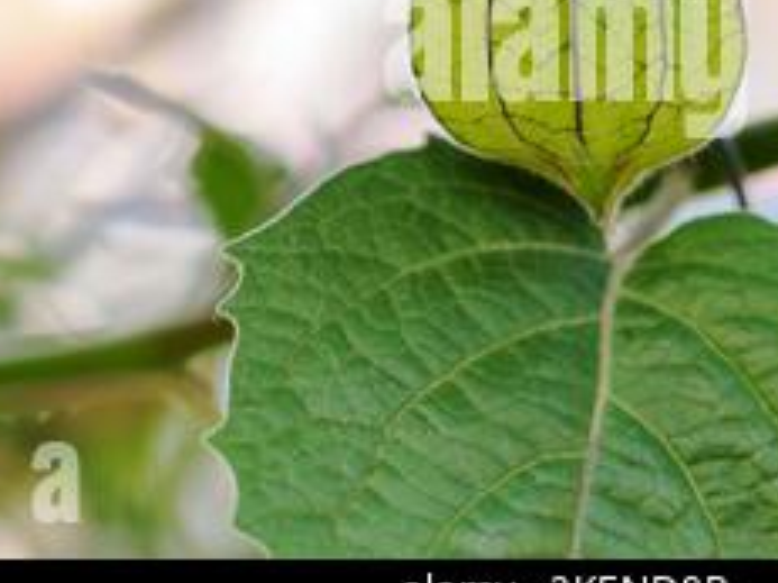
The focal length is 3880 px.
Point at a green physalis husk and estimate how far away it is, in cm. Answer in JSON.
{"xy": [580, 42], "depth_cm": 35.3}
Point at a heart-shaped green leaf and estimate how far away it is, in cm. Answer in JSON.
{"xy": [560, 382], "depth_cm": 37.2}
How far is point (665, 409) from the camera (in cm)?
37.2
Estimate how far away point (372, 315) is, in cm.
36.9
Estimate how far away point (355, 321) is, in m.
0.368
